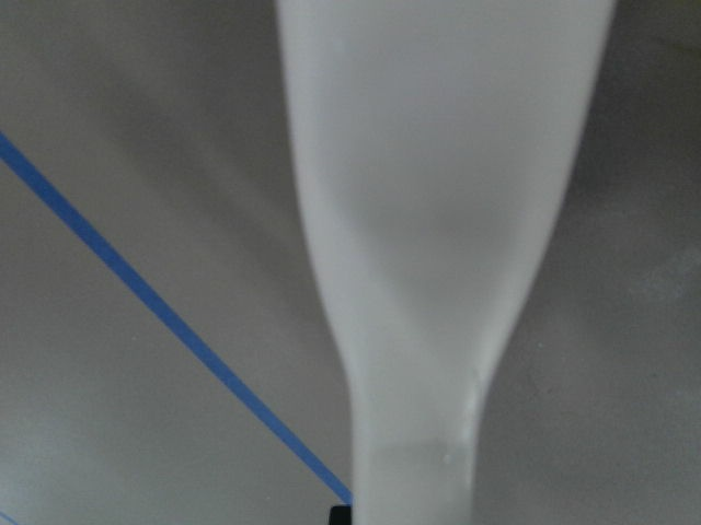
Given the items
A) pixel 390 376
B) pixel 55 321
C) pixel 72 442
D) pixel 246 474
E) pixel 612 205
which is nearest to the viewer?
pixel 612 205

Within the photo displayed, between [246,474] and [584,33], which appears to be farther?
[246,474]

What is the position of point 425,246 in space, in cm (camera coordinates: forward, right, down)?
(14.0, 2.0, -0.4)

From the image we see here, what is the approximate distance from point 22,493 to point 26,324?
0.253 metres

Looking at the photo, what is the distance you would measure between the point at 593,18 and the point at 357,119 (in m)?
0.055

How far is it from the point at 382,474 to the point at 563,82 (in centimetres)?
12.6

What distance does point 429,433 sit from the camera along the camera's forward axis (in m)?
0.165

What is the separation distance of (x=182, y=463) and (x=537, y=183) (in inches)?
9.95

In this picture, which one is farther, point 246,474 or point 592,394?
point 246,474

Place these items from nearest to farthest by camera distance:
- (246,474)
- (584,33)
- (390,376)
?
1. (584,33)
2. (390,376)
3. (246,474)

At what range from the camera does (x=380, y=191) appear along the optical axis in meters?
0.135

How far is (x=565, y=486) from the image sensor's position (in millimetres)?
205

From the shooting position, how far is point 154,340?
0.711 ft

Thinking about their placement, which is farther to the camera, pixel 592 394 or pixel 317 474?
pixel 317 474

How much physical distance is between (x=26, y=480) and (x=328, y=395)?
307mm

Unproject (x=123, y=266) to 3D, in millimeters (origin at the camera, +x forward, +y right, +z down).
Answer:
(191, -86, 2)

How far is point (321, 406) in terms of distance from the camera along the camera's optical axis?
0.216m

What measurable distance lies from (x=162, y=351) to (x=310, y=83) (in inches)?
5.75

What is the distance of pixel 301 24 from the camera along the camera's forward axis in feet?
0.387

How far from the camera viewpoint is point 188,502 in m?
0.320

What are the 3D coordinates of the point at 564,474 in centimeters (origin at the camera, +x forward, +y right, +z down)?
(20.1, 8.4, 8.5)

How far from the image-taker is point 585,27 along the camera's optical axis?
0.341ft

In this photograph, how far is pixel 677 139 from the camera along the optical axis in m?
0.113
